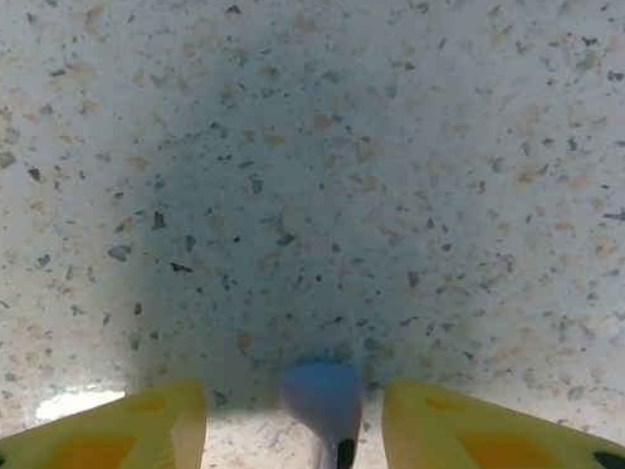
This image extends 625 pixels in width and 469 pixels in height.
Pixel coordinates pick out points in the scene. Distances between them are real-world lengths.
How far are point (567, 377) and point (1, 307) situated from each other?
0.12m

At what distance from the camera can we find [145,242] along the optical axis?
0.09 metres

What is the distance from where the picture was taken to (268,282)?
0.10m

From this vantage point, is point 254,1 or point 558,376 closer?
point 254,1

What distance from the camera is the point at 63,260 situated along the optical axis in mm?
92

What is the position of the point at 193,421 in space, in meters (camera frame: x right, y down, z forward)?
(-0.021, 0.032, 0.084)

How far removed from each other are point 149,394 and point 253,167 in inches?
1.73

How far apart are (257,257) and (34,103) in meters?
0.05

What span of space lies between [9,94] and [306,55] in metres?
0.05

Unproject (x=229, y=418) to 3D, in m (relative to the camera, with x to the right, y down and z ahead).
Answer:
(-0.017, 0.038, 0.102)

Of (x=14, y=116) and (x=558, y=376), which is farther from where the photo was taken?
(x=558, y=376)

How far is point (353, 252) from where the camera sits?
0.10 metres

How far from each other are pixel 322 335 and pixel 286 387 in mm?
12

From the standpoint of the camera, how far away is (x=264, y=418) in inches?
4.04

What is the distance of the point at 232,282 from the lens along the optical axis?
3.76 inches

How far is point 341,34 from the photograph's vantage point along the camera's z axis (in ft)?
0.28

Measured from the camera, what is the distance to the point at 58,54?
8.4 cm

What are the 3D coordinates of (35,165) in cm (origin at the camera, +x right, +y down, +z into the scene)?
(-5.1, -1.3, 8.8)

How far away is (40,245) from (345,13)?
7.1 centimetres

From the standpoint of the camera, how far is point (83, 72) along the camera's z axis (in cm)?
8.5
